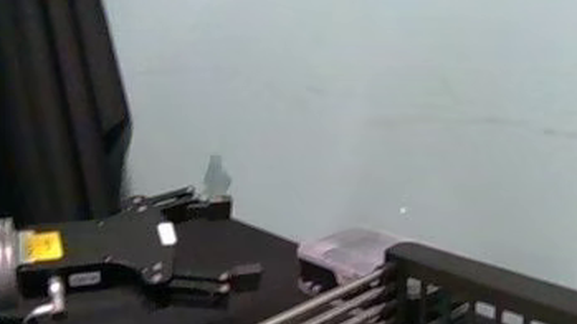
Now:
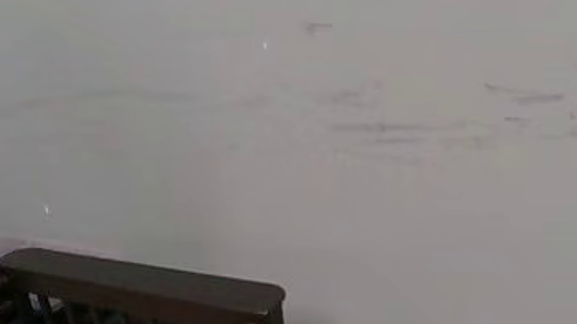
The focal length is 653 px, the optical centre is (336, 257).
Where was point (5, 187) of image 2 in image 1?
[371, 186]
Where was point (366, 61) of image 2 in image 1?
out of view
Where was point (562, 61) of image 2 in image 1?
out of view
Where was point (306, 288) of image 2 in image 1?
out of view
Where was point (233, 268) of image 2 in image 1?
out of view
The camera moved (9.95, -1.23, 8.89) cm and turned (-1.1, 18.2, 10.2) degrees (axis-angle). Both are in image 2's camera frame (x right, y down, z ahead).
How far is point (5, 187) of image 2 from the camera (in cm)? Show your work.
Match in image 1: (371, 186)
Lens distortion: small
Corrected for the turn = (371, 186) rotated by (1.1, -18.2, -10.2) degrees = (145, 184)
Disparity in x = 145 - 5 = 140 px
Pixels from centre = 145 - 336 = -191 px
Depth = (focal length * move right - pixels from centre * move ahead) / disparity = (653 * 9.95 - (-191) * 8.89) / 140 = (6497.35 - (-1697.99)) / 140 = 8195.34 / 140 = 58.5 cm
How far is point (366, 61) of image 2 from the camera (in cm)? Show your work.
Match in image 1: out of view, so can't triangulate
Depth: about 37.4 cm
